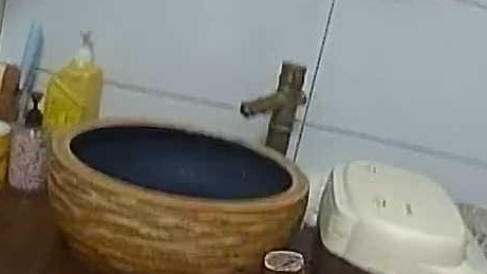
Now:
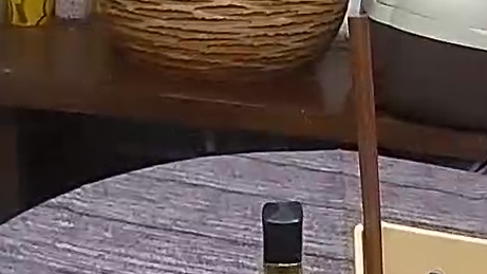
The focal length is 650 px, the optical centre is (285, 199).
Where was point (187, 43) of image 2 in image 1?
[132, 257]
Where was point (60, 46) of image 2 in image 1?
[9, 227]
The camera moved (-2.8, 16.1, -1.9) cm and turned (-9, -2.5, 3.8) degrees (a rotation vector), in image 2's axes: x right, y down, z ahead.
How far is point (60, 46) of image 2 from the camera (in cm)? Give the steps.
Match in image 1: (9, 227)
Lens distortion: too large to triangulate
Estimated depth ≈ 94.8 cm
